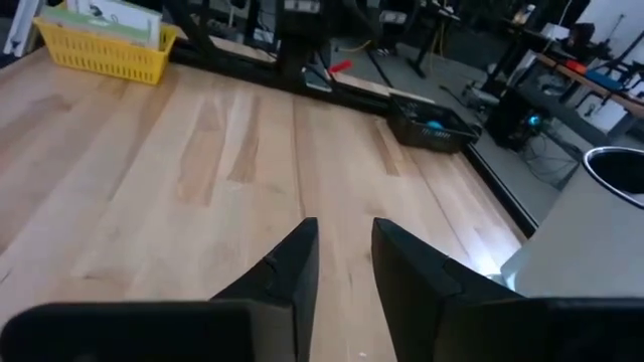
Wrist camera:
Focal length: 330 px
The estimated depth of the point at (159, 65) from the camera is 46.0 cm.
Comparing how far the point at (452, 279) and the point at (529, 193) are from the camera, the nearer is the point at (452, 279).
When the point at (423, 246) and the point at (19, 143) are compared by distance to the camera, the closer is the point at (423, 246).
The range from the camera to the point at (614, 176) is 28.0 cm.
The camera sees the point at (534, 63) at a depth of 343.3 cm.
